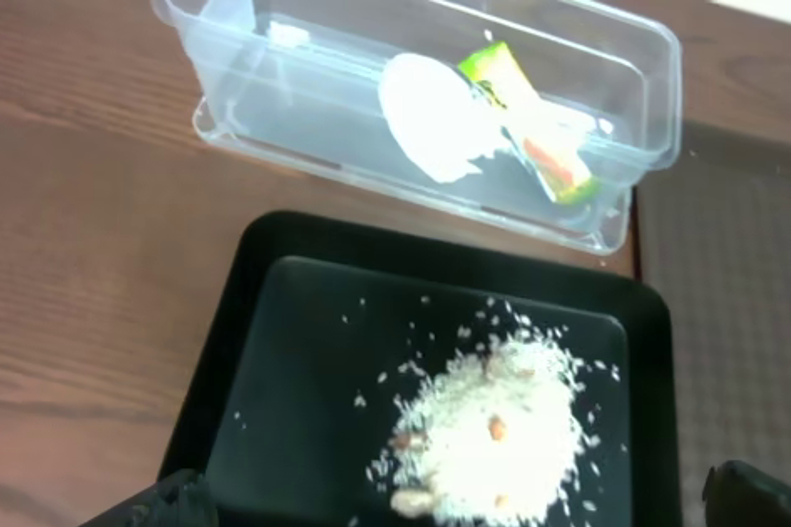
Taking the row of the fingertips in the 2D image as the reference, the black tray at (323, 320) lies above it.
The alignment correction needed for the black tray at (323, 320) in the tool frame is 8 centimetres to the left and 9 centimetres down.
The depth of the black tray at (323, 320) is 35 centimetres.
